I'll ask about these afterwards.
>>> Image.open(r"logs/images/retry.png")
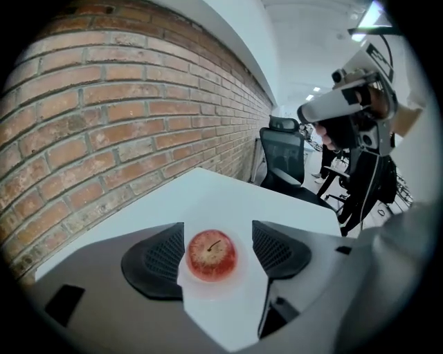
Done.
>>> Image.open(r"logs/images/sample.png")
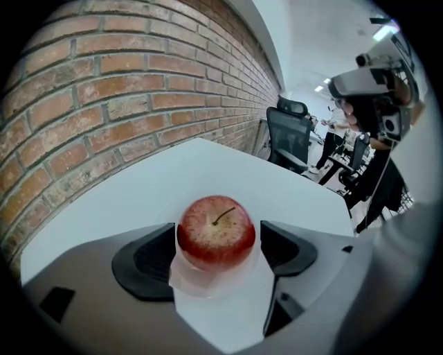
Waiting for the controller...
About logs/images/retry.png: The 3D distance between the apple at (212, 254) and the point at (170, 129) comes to 381 mm.
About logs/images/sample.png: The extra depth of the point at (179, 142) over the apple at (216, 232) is 289 mm.
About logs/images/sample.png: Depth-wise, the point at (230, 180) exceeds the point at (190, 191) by 34 mm.
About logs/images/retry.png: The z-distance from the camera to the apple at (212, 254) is 116 mm.
